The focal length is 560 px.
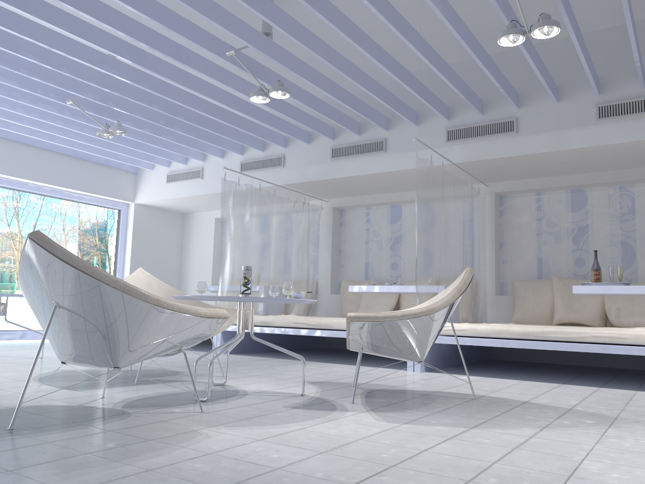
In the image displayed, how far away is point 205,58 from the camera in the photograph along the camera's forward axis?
480 centimetres

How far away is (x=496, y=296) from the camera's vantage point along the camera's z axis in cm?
627

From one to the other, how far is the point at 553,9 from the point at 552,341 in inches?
110

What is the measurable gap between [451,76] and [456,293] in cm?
253

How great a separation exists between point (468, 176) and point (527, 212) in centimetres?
84

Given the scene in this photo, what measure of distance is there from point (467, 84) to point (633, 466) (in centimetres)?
403

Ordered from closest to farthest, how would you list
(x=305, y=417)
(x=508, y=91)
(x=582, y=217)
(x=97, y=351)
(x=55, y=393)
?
(x=97, y=351) → (x=305, y=417) → (x=55, y=393) → (x=508, y=91) → (x=582, y=217)

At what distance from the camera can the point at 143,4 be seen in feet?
12.6

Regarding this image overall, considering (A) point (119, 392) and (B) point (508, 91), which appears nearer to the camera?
(A) point (119, 392)

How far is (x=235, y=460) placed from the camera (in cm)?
176

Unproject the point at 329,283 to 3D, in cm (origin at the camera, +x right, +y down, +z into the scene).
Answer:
(9, 56, 751)

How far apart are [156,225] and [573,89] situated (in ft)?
20.3

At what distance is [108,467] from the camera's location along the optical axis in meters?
1.63

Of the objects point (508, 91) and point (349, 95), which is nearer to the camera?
point (508, 91)

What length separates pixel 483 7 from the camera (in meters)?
4.75

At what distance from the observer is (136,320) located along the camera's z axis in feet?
7.34

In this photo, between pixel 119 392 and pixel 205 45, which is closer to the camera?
pixel 119 392

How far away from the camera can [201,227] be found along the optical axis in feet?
29.4

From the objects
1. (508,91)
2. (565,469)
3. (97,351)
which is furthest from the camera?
(508,91)

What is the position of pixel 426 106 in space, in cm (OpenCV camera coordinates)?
(110, -144, 592)

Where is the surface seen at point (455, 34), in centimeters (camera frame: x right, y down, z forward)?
(95, -148, 398)

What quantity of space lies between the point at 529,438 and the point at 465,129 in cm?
409

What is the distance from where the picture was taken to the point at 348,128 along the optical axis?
6104 mm
